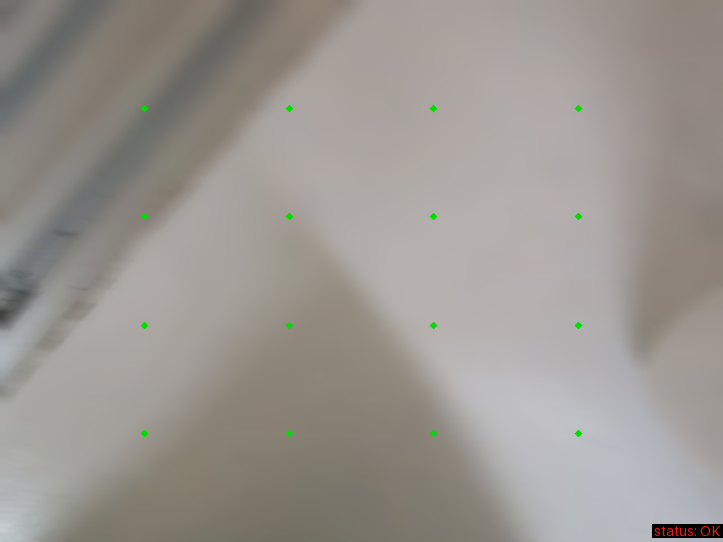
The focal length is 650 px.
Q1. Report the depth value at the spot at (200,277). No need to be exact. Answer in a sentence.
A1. The estimated depth of the spot at (200,277) from the camera is 0.15 m.

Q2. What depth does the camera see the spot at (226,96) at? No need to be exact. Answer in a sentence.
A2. The range from the camera to the spot at (226,96) is 0.17 m.

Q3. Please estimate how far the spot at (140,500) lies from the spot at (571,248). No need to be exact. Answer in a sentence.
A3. The distance separating the spot at (140,500) and the spot at (571,248) is roughly 0.12 m.

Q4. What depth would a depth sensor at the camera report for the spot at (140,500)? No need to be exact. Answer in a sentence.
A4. Seen from the camera, the spot at (140,500) lies at a depth of 0.15 m.

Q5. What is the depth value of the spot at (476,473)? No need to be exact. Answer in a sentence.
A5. The spot at (476,473) sits 0.17 m from the camera.

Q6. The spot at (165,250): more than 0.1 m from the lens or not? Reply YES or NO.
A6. YES

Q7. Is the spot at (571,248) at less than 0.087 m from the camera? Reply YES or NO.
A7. NO

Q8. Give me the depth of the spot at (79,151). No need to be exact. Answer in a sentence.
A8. The camera sees the spot at (79,151) at a depth of 0.16 m.

